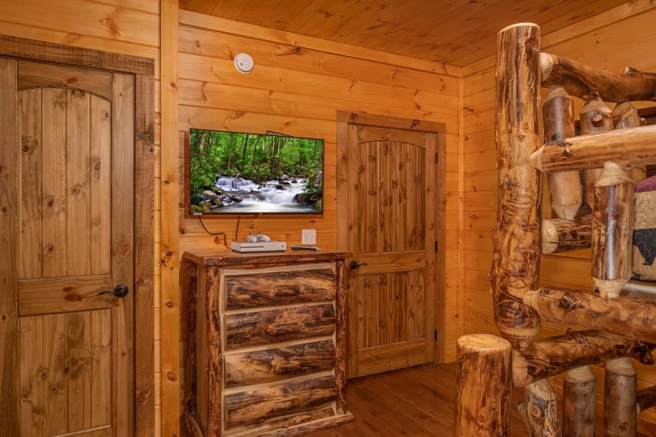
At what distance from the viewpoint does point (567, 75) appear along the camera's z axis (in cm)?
121

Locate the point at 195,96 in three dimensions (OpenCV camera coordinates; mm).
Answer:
(-860, -793, 2822)

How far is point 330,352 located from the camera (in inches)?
104

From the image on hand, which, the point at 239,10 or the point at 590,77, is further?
the point at 239,10

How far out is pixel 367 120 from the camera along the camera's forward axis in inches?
135

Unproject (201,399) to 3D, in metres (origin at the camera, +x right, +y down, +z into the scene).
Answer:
(-0.73, 1.05, 2.52)

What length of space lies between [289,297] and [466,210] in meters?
2.06

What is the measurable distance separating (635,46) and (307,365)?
278 cm

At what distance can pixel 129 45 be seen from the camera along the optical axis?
2287 mm

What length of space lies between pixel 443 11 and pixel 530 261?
2.21 metres

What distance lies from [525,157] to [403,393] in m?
2.48

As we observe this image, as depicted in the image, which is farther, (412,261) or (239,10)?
(412,261)

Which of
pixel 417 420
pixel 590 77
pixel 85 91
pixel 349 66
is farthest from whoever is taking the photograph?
pixel 349 66

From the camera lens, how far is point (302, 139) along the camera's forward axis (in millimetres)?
3066

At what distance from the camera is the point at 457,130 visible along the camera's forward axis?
3904mm

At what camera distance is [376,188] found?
352 centimetres

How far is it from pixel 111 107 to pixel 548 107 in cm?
206

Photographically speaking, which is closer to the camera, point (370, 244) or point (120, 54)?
point (120, 54)

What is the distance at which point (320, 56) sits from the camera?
3252 millimetres

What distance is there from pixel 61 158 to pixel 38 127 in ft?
0.58

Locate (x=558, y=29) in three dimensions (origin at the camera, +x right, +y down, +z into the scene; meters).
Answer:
(1.64, -1.35, 3.11)

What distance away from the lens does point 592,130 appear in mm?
1268

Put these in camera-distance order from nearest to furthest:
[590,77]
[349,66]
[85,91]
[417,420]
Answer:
[590,77]
[85,91]
[417,420]
[349,66]
